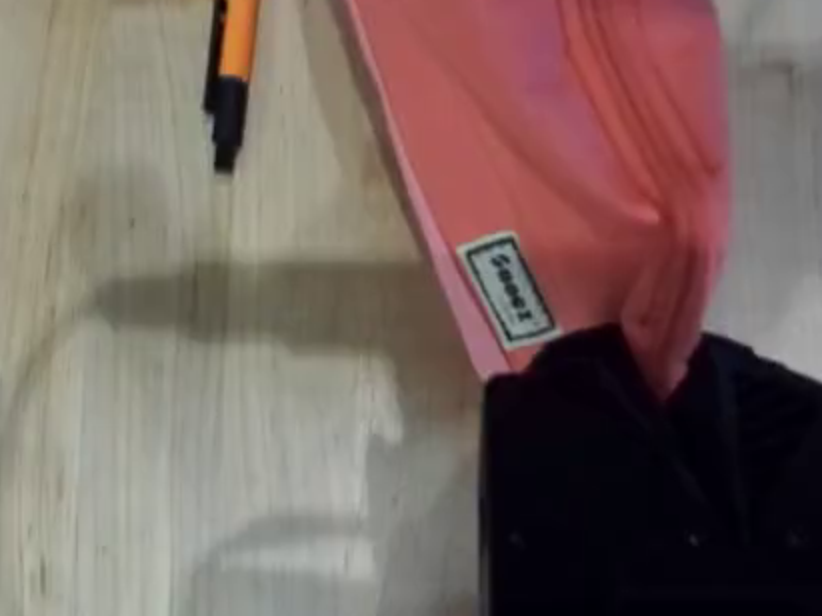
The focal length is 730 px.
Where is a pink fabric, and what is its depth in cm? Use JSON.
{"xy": [581, 159], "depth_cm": 18.5}
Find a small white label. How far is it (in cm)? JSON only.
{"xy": [493, 255], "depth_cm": 20.2}
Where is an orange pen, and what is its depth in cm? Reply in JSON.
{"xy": [235, 29], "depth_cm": 25.4}
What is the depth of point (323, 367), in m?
0.26
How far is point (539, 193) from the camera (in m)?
0.19
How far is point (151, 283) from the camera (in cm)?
25.1
